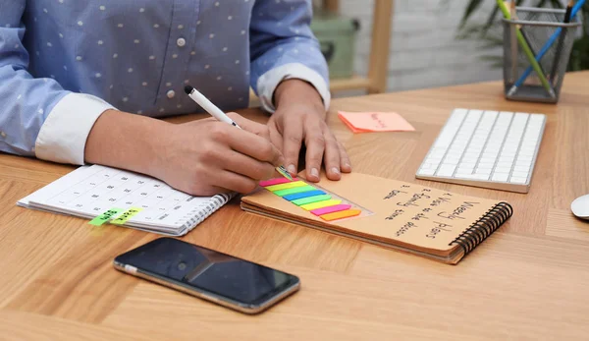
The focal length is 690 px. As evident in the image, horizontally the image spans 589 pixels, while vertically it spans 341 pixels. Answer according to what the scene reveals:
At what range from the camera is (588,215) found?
2.47 ft

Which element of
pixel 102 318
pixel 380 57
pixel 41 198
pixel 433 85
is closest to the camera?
pixel 102 318

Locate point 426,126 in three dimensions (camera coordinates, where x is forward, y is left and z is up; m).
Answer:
(1.11, -0.21, 0.07)

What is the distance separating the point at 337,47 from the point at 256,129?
164cm

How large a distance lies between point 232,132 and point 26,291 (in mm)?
277

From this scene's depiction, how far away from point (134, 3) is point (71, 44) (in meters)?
0.11

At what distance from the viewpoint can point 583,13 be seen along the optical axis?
2377mm

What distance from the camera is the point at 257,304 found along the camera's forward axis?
0.55 m

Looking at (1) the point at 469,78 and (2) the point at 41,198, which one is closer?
(2) the point at 41,198

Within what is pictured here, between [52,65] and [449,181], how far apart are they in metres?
0.61

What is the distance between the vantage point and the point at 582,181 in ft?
2.91

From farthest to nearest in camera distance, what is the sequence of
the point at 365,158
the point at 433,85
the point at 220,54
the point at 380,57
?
the point at 433,85 > the point at 380,57 > the point at 220,54 > the point at 365,158

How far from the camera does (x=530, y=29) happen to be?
49.0 inches

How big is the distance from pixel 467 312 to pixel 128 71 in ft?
2.24

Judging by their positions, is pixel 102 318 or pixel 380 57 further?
pixel 380 57

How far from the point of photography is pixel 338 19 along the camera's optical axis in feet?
7.95

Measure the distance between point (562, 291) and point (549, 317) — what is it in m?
0.05

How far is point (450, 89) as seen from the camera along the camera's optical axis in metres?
1.35

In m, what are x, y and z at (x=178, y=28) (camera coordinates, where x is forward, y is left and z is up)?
(1.05, 0.18, 0.21)

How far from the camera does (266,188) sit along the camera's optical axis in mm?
789

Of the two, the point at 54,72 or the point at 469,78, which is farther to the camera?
the point at 469,78

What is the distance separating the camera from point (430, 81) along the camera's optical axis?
307 cm

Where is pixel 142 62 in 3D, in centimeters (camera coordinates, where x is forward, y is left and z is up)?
(106, 23, 16)
